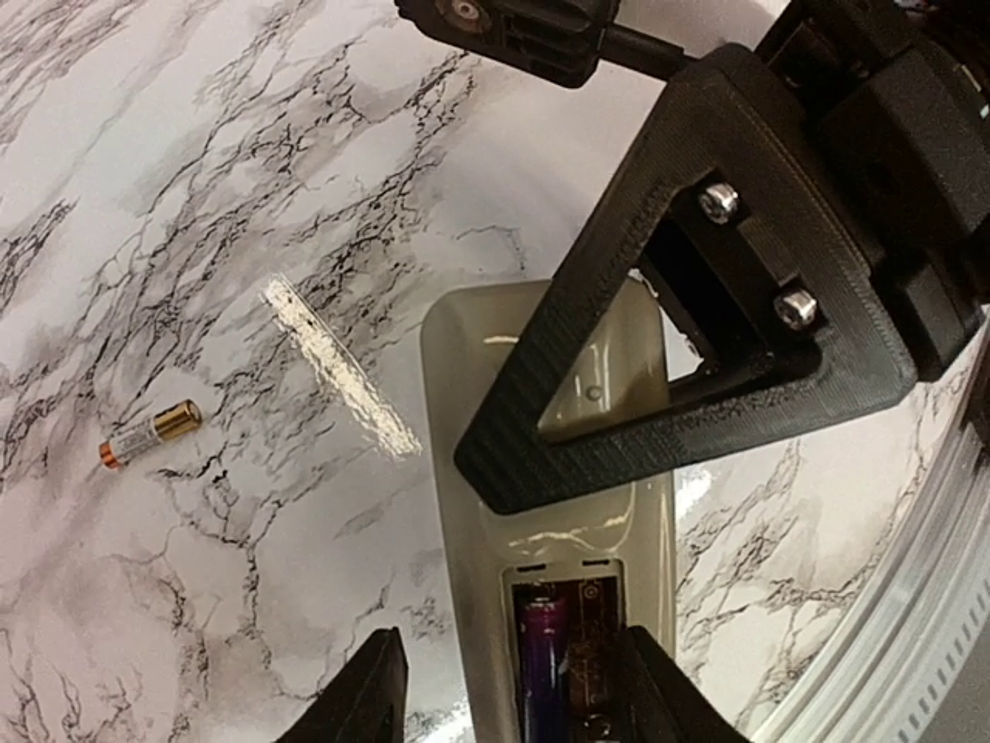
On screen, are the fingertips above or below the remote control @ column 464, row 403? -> Below.
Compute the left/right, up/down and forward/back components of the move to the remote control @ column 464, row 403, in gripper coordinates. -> 1 cm left, 4 cm up, 2 cm forward.
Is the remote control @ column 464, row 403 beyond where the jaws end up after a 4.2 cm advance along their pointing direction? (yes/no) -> No.
